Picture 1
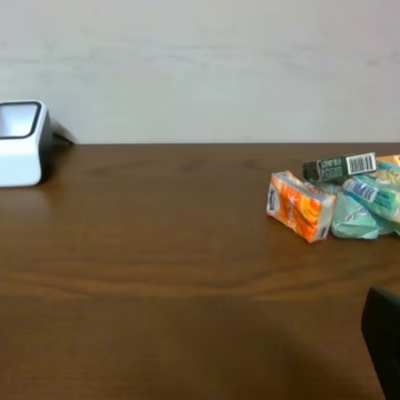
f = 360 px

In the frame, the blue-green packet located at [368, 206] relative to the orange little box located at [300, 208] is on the right.
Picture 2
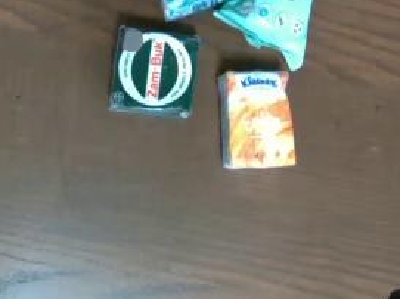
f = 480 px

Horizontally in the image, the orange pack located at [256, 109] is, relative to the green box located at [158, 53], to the right.
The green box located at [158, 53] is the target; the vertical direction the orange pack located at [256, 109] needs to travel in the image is up.
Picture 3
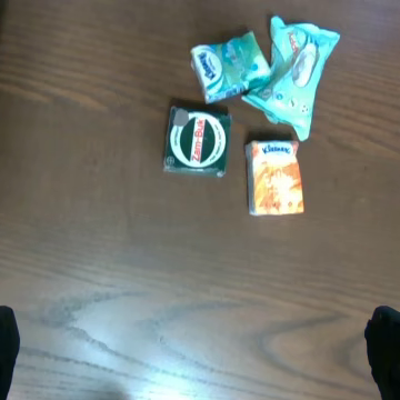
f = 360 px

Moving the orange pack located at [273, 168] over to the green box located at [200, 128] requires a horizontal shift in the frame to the left.
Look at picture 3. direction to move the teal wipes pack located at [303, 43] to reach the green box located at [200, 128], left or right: left
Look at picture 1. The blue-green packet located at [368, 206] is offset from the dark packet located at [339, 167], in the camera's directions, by 17 mm right, 42 mm down and 27 mm back.
